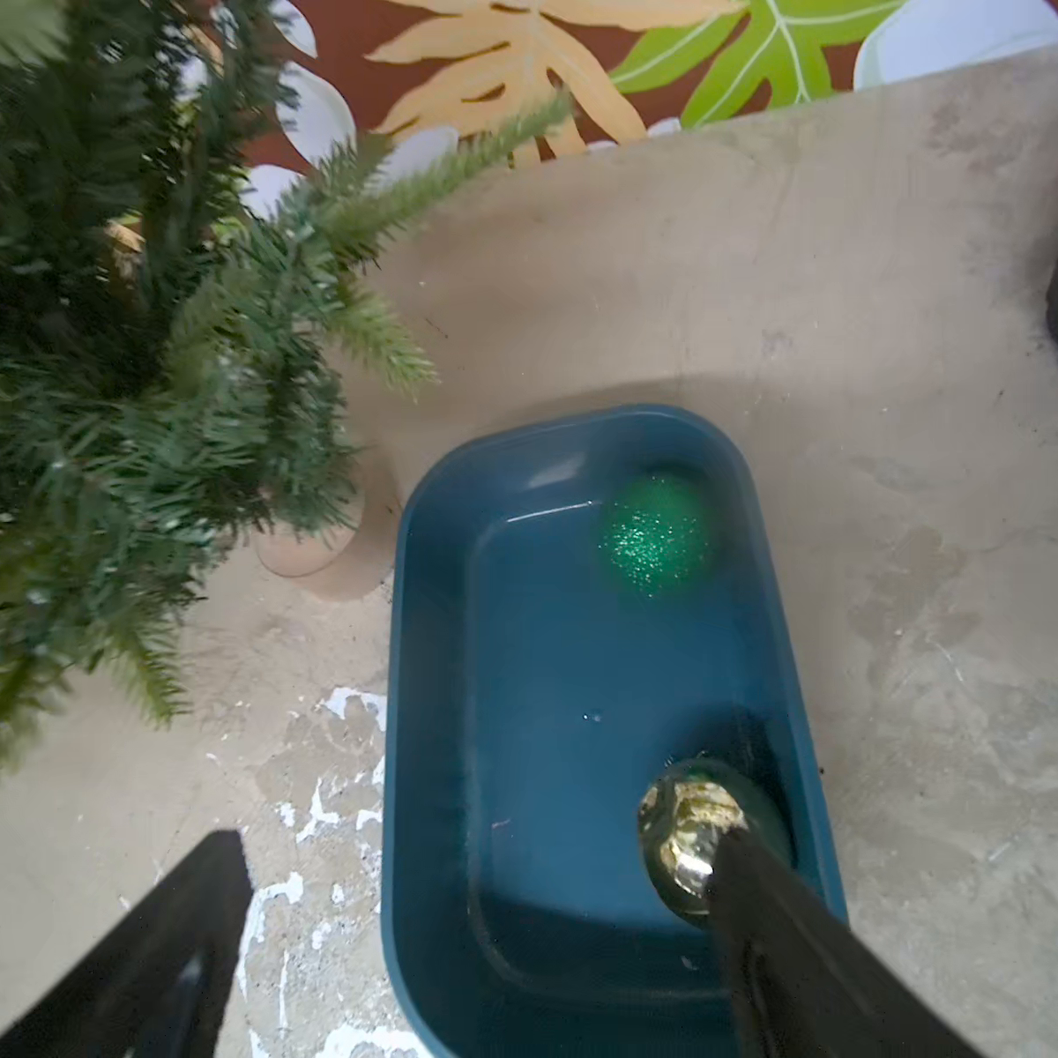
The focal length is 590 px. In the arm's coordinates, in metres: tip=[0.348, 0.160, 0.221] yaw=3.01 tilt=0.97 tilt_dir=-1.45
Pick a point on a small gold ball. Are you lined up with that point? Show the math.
Small gold ball: at (685, 830)
Where the gripper would land if lowered vertically: (635, 856)
Error right in the image ≈ 0.025 m
Error up in the image ≈ 0.008 m
Image right, in the arm's axes = (cos(yaw), sin(yaw)) = (cos(3.01), sin(3.01)) = (-0.991, 0.131)
Image up, in the arm's axes = (-sin(yaw), cos(yaw)) = (-0.131, -0.991)
Move = error right * image right + error up * image up = 0.025 * (-0.991, 0.131) + 0.008 * (-0.131, -0.991) = (-0.026, -0.005) m
Target = tip + move = (0.348, 0.160) + (-0.026, -0.005) = (0.322, 0.155) m
Distance to move = sqrt((-0.026)^2 + (-0.005)^2) = 0.026 m
Lined up (within 0.02 m)? 0.026 >= 0.02, so no
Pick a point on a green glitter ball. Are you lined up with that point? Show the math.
Green glitter ball: at (654, 536)
Where the gripper would land if lowered vertically: (635, 856)
Error right in the image ≈ 0.028 m
Error up in the image ≈ 0.124 m
Image right, in the arm's axes = (cos(yaw), sin(yaw)) = (cos(3.01), sin(3.01)) = (-0.991, 0.131)
Image up, in the arm's axes = (-sin(yaw), cos(yaw)) = (-0.131, -0.991)
Move = error right * image right + error up * image up = 0.028 * (-0.991, 0.131) + 0.124 * (-0.131, -0.991) = (-0.044, -0.119) m
Target = tip + move = (0.348, 0.160) + (-0.044, -0.119) = (0.304, 0.041) m
Distance to move = sqrt((-0.044)^2 + (-0.119)^2) = 0.127 m
Lined up (within 0.02 m)? 0.127 >= 0.02, so no
